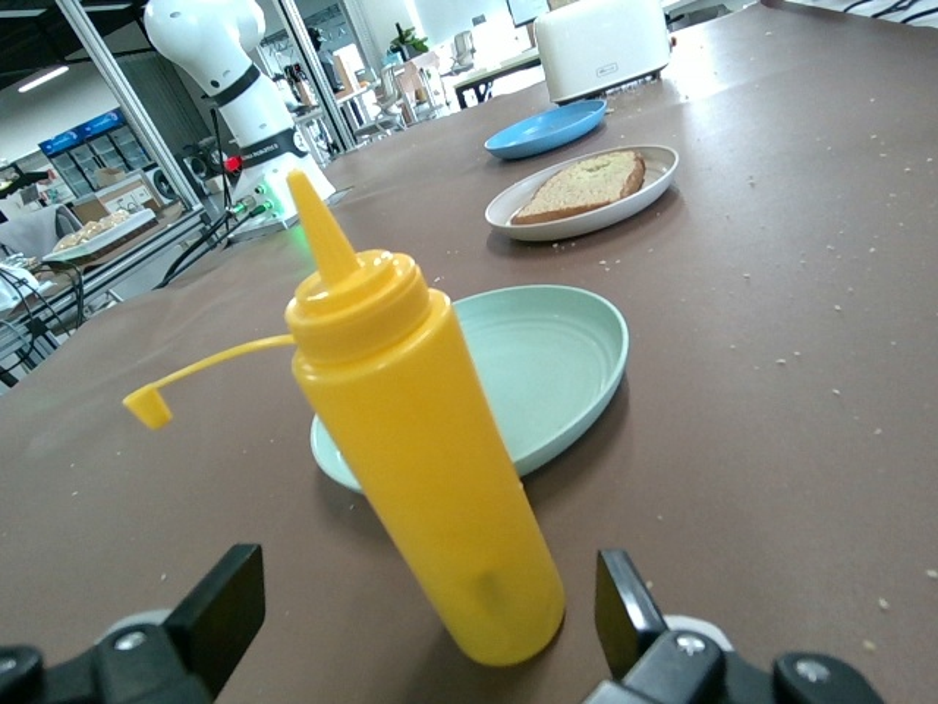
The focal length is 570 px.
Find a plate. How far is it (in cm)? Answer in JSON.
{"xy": [548, 345], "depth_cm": 36.9}
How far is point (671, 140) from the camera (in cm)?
68.1
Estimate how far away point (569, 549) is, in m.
0.240
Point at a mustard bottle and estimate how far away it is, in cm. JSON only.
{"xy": [383, 363], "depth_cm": 13.8}
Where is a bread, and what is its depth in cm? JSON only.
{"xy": [594, 182], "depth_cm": 57.3}
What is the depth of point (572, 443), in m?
0.294
